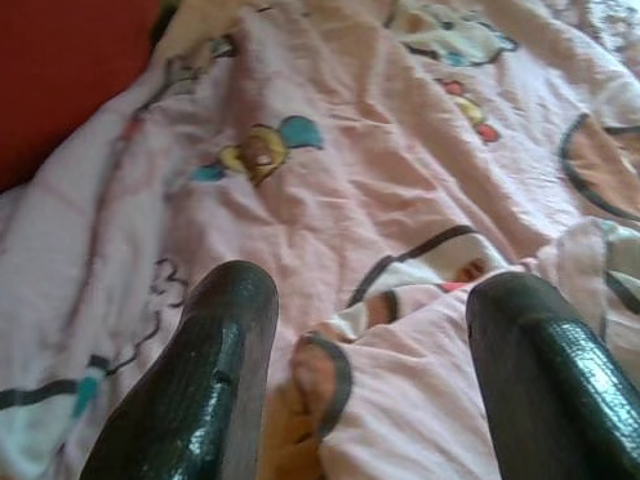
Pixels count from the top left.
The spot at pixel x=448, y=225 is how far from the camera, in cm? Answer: Around 46.2cm
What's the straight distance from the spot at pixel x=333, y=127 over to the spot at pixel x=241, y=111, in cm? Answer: Around 9.4cm
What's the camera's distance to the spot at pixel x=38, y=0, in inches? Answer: Around 13.2in
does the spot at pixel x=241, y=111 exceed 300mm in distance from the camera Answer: Yes
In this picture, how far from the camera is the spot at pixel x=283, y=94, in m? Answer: Around 0.545m
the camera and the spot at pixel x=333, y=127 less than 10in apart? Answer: No
